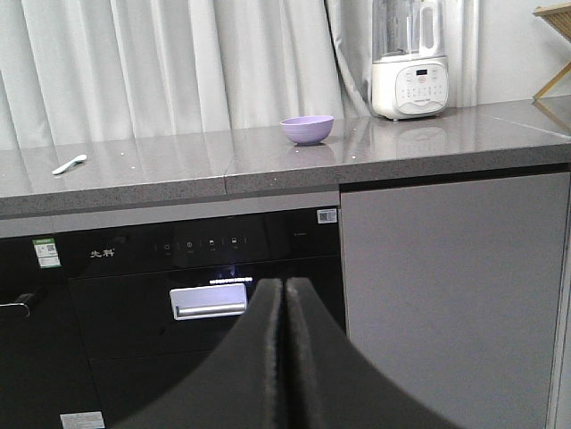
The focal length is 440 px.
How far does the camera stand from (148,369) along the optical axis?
1045 millimetres

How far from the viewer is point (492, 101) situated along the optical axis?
1.48m

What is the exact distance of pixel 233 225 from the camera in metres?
0.94

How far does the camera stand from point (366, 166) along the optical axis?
2.890ft

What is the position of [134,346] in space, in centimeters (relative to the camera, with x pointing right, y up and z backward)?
(-34.6, -33.3, -102.4)

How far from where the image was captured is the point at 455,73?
144.2 centimetres

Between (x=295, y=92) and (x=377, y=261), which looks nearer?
(x=377, y=261)

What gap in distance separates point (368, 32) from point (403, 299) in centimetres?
87.3

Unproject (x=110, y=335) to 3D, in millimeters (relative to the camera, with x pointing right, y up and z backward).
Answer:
(-397, -305, -1014)

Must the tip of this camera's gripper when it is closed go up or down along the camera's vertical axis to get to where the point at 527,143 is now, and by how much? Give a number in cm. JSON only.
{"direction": "up", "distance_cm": 14.2}

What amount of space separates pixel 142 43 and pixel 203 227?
79.9cm

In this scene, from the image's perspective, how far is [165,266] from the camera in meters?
0.96

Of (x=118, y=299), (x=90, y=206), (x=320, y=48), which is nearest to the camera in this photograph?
(x=90, y=206)

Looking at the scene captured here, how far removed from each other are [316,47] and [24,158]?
37.25 inches

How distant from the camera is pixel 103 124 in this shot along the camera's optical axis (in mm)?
1506

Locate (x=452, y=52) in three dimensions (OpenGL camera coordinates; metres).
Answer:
(0.523, 0.465, -1.417)

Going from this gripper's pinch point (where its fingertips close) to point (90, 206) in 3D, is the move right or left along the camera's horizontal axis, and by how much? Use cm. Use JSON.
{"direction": "left", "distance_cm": 39.3}

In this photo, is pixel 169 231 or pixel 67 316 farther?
pixel 67 316

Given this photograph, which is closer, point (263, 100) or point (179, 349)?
point (179, 349)

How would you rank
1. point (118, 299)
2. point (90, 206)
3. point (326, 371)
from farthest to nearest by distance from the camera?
1. point (118, 299)
2. point (90, 206)
3. point (326, 371)

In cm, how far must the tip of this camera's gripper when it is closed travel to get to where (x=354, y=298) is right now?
90.1

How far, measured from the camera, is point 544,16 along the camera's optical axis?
132.7 cm

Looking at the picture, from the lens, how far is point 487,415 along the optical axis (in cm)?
109.6

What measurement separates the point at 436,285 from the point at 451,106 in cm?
73.5

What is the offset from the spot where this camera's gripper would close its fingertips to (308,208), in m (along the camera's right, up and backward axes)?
(0.046, 0.012, -0.805)

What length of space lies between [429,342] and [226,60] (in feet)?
3.39

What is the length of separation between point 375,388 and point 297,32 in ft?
4.87
